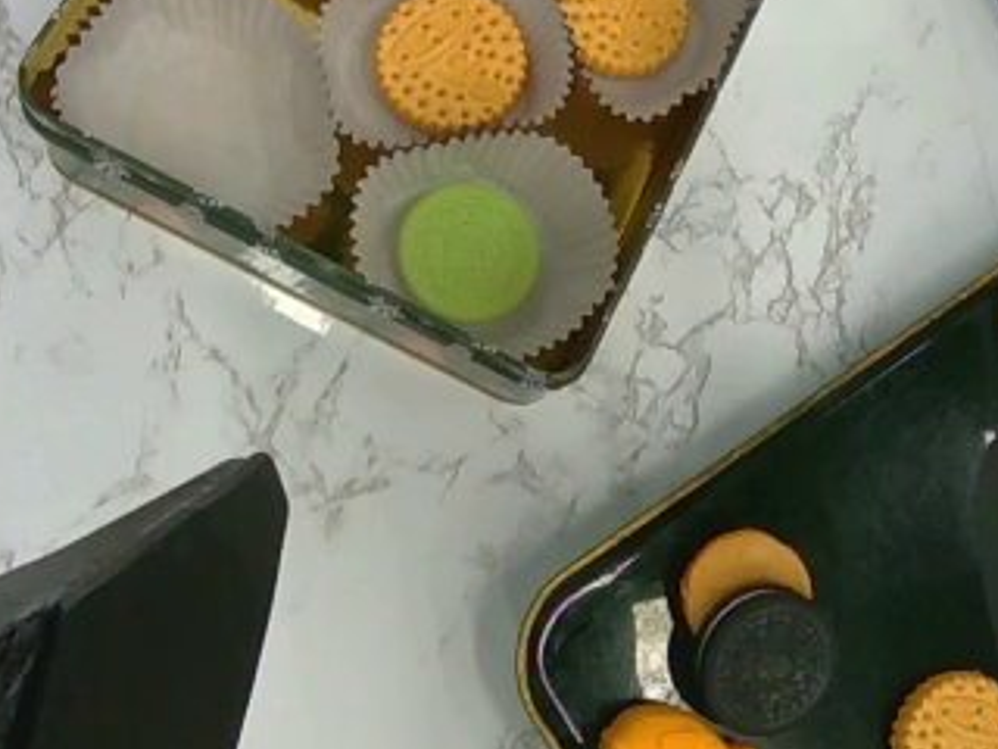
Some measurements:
Taking x to grow rightward, would the offset dx = x_centre - x_object for the tray near (856, 479) be positive or negative?
negative
Seen from the wrist camera, should the robot steer its gripper left or right to approach the round orange cookie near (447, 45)?
left
